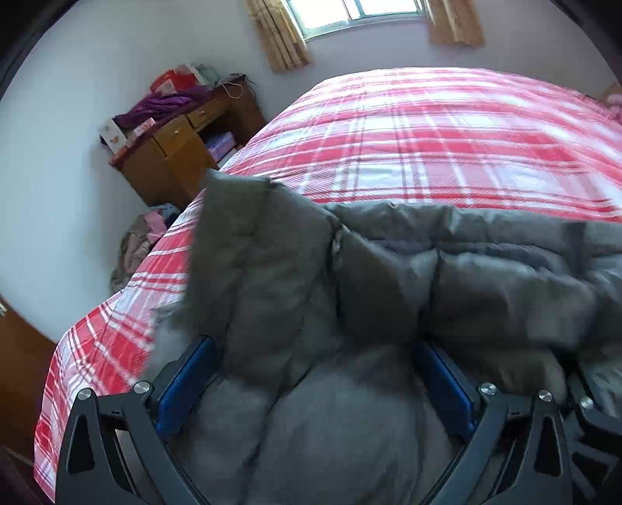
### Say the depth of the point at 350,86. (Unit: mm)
~569mm

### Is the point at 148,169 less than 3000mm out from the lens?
yes

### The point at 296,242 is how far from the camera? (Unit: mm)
~99mm

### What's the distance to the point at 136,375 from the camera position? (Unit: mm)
~156mm

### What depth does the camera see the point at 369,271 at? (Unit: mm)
~95mm

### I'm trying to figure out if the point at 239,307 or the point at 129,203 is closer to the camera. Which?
the point at 239,307

